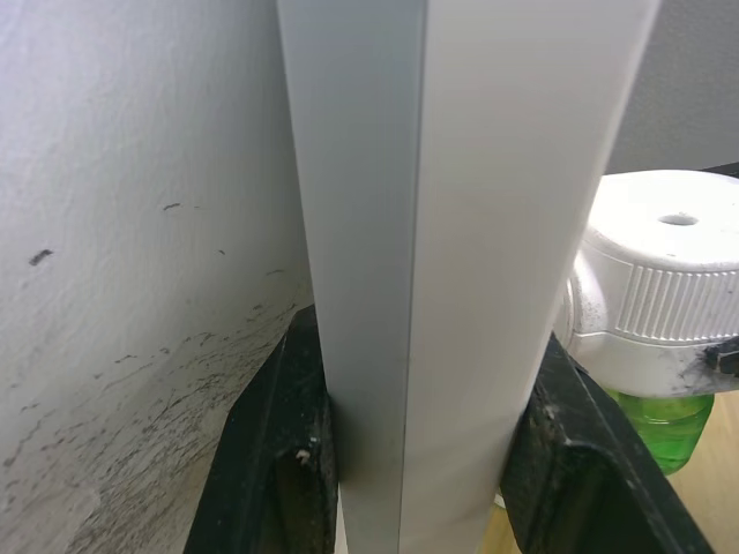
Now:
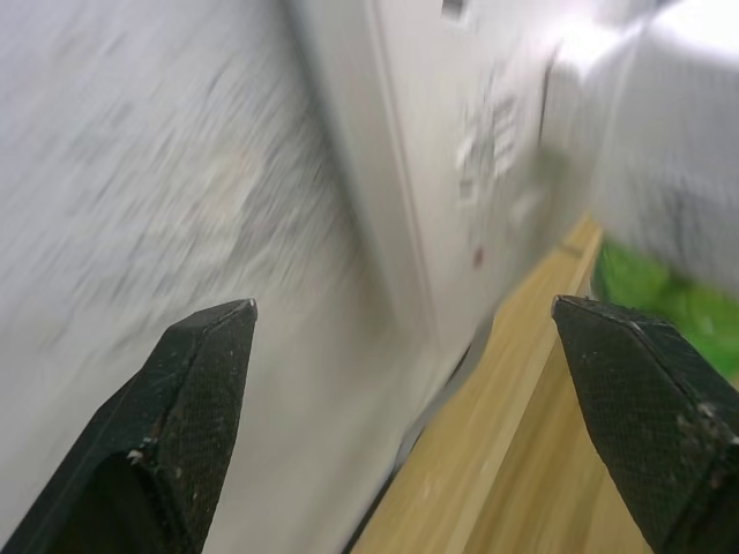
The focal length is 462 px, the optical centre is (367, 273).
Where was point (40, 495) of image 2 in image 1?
on the gripper
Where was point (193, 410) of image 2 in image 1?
on the gripper
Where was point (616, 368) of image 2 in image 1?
on the gripper
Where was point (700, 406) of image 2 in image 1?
on the gripper
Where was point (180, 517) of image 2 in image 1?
on the gripper
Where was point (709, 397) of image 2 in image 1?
on the gripper
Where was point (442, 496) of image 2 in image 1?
out of view
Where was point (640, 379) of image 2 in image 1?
on the gripper
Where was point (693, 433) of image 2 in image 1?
on the gripper
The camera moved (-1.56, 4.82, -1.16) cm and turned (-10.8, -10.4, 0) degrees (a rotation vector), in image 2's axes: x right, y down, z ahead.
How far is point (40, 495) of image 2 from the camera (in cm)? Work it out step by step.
Match in image 1: it moves with the camera, so can't triangulate
Depth ~ 5.4 cm
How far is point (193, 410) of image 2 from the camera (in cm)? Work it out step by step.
Match in image 1: it moves with the camera, so can't triangulate
Depth ~ 6.8 cm
